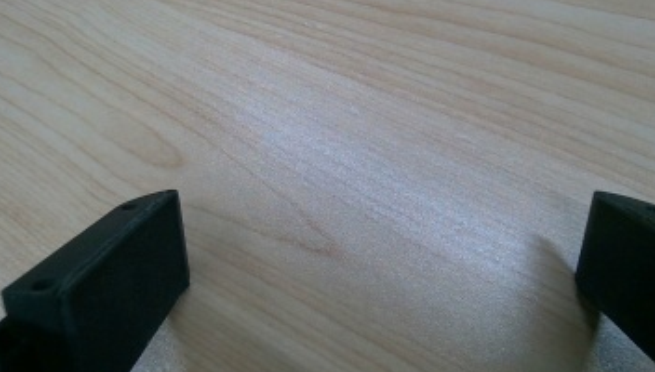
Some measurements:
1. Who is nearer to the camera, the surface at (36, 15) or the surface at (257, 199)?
surface at (257, 199)
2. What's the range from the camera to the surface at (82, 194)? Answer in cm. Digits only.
10.8
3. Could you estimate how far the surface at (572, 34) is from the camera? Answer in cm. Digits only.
12.6
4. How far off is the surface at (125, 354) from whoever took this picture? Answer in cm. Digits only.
6.4
